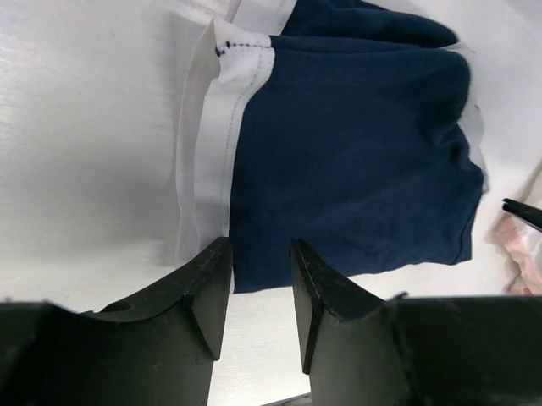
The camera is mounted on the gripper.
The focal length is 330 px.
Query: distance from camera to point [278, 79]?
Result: 11.6 cm
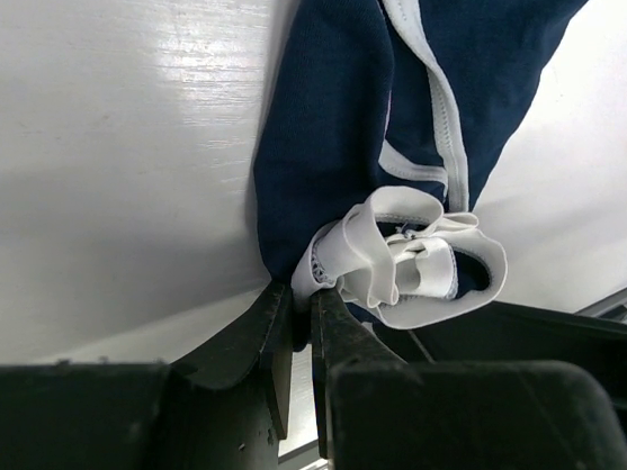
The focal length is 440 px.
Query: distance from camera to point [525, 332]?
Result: 14.6 cm
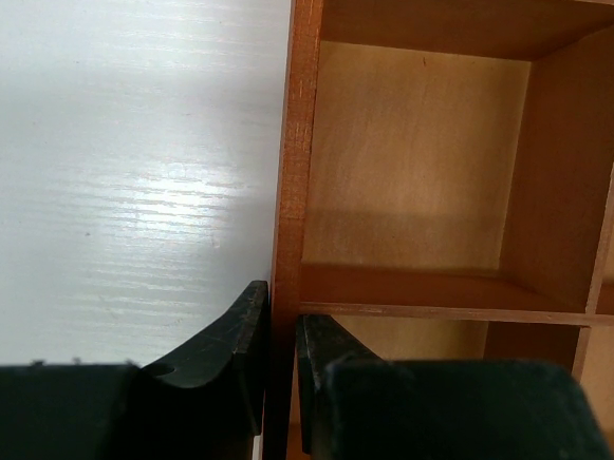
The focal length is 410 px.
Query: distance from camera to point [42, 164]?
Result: 17.8 cm
